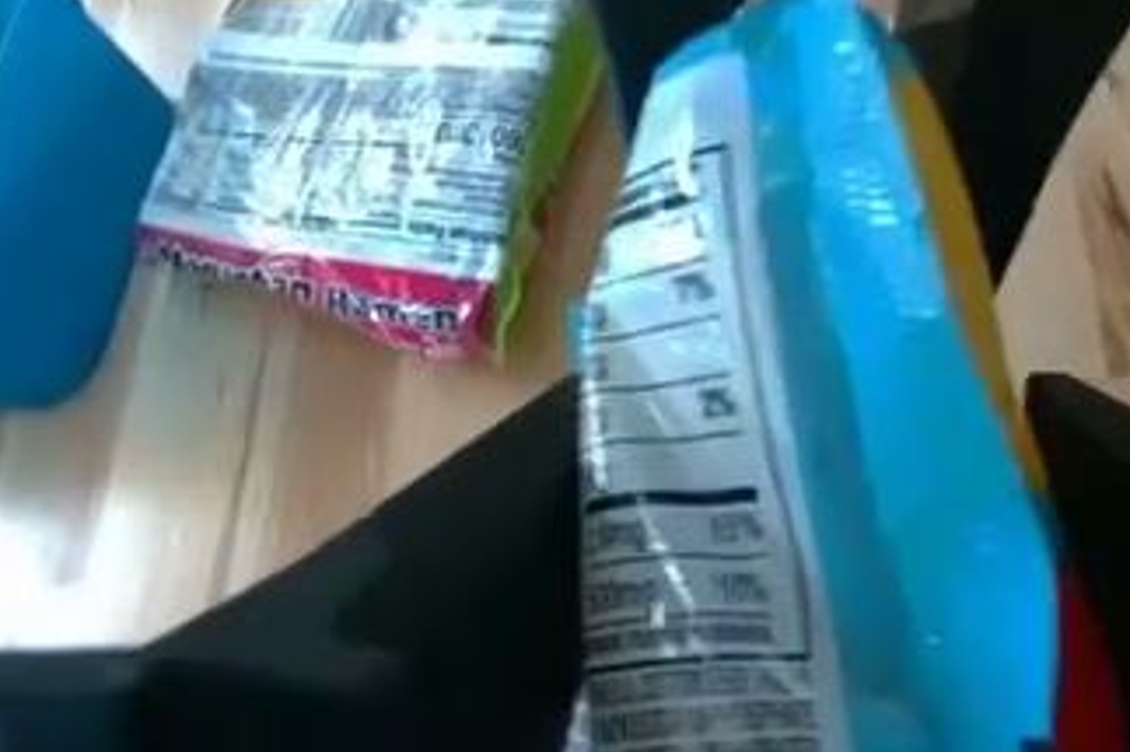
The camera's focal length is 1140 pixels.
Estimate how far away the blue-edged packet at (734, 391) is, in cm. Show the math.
Actual size ≈ 3.0 cm
Edges: (582, 391), (1012, 391)
Apparent size = 1012 − 582 = 430 px
Distance from the camera = focal length × actual size / apparent size = 1140 × 3.0 / 430 = 8.0 cm
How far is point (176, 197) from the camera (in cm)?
31.2
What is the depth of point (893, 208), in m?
0.078
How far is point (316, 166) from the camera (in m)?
0.300
